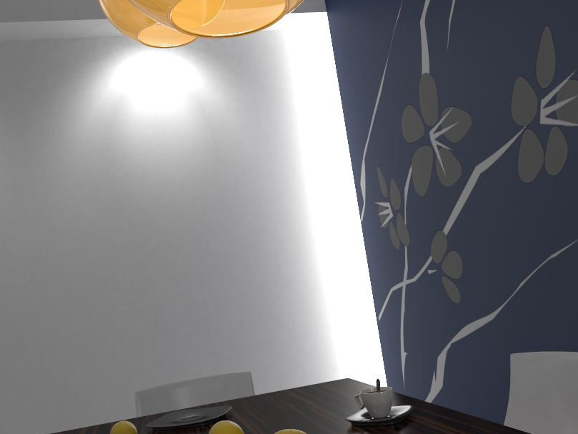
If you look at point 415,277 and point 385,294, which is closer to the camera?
point 415,277

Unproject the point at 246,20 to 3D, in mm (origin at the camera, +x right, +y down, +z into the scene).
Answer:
(-70, -324, 1037)

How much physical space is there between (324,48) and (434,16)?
6.37 feet

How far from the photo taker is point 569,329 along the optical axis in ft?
8.47

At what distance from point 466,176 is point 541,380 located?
1.32 m

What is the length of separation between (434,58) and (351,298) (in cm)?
215

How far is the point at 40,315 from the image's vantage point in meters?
4.37

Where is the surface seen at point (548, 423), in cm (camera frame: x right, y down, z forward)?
(83, 66, 205)

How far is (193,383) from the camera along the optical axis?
2784 mm

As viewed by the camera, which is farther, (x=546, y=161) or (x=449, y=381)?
(x=449, y=381)

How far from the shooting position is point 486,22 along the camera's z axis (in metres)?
2.88

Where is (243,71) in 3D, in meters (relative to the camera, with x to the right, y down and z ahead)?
(-0.36, -1.15, 4.97)

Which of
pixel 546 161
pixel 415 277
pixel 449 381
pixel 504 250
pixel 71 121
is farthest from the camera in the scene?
pixel 71 121

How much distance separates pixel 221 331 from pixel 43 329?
122 centimetres

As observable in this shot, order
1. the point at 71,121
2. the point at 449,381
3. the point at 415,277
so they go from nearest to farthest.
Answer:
the point at 449,381 → the point at 415,277 → the point at 71,121

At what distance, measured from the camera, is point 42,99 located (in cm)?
458

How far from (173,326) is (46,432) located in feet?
3.54

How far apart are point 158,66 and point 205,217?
122cm

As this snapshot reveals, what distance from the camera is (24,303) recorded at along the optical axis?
436 cm

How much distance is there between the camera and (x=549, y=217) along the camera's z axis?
2.62 meters

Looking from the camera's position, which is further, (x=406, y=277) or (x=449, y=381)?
(x=406, y=277)

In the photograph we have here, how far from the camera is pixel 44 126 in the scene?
4.56 m

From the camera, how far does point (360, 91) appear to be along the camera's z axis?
174 inches
